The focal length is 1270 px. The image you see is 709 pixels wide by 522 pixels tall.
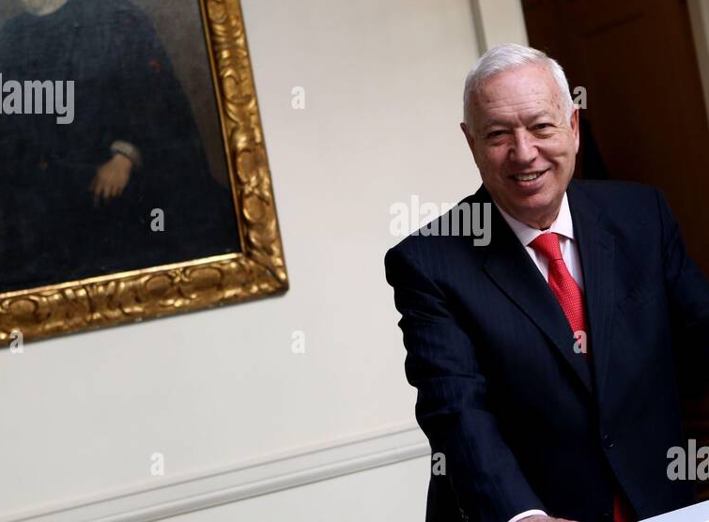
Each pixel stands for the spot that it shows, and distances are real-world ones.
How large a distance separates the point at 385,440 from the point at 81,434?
3.31 feet

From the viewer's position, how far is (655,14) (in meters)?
7.36

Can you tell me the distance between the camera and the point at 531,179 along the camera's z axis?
241cm

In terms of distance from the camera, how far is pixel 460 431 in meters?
2.24

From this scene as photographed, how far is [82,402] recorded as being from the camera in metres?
4.05

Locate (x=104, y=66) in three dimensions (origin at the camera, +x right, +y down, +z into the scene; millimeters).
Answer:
(-813, -636, 4200)

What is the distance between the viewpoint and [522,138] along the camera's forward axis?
93.5 inches

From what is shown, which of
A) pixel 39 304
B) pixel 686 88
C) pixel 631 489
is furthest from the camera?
pixel 686 88

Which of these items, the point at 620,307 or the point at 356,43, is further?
the point at 356,43

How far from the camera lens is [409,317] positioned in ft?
8.13

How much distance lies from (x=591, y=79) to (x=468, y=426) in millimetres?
6163

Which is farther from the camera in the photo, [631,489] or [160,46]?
[160,46]

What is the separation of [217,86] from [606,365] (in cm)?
222

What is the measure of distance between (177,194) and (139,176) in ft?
0.45

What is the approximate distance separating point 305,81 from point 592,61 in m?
4.05

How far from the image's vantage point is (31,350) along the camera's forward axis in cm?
401

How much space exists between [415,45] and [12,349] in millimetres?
1743

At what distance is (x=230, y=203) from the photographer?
426 cm

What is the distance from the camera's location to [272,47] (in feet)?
14.3

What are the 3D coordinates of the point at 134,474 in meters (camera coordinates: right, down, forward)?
(-0.70, 0.68, 4.07)

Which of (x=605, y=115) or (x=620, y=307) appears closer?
(x=620, y=307)

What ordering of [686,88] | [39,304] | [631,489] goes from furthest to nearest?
1. [686,88]
2. [39,304]
3. [631,489]

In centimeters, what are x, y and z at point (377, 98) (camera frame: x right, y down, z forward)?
(8, -58, 449)
